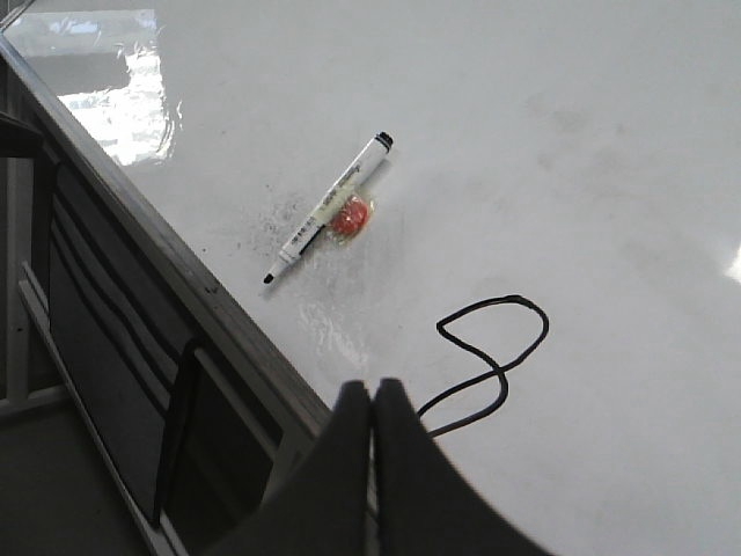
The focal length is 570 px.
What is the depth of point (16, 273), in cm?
103.7
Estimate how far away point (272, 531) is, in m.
0.070
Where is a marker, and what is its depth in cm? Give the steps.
Pixel: (376, 150)
Endpoints: (264, 283), (388, 136)
Size in the image = √((388 − 264)² + (283 − 136)²) = 192 px
Actual size ≈ 14.2 cm
Depth = focal length × actual size ÷ size in the image = 570 × 14.2 ÷ 192 = 42.2 cm
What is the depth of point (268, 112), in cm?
51.2
